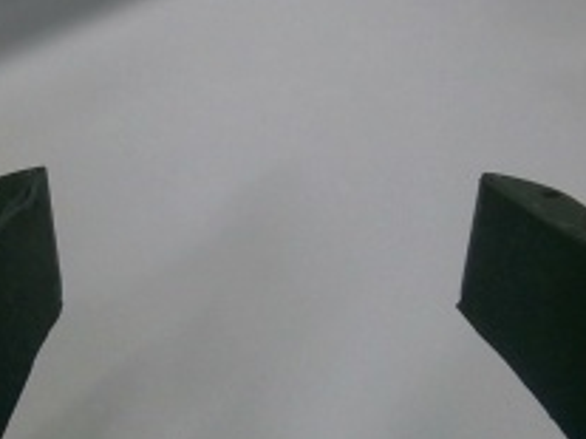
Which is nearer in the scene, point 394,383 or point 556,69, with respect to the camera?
point 394,383

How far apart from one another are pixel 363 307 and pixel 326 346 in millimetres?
17

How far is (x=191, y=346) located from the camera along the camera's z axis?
15.4 centimetres

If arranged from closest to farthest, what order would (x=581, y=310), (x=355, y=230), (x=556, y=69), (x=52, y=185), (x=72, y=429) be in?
(x=581, y=310)
(x=72, y=429)
(x=52, y=185)
(x=355, y=230)
(x=556, y=69)

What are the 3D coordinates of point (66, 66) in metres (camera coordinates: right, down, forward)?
(-0.071, -0.048, 0.186)

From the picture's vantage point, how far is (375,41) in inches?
9.15

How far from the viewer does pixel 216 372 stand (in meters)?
0.153

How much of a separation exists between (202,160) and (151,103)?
0.084 feet

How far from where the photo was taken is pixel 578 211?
0.094 metres

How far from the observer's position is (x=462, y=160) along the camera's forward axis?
0.215 m

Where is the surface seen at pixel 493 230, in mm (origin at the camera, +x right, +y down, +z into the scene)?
(32, 2, 102)

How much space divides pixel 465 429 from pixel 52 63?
0.160 meters

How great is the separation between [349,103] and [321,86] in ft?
0.037

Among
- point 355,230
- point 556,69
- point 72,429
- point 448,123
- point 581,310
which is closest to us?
point 581,310

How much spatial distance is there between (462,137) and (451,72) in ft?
0.101

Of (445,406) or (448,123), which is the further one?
(448,123)

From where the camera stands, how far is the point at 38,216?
93 mm

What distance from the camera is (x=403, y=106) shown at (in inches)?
8.66

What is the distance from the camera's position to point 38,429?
13.4 centimetres

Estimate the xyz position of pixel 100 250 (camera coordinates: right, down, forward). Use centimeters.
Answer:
(-5.2, 0.8, 16.0)

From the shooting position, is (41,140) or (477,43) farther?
(477,43)

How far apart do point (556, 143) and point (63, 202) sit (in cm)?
17.3

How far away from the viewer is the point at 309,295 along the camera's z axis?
0.172 m
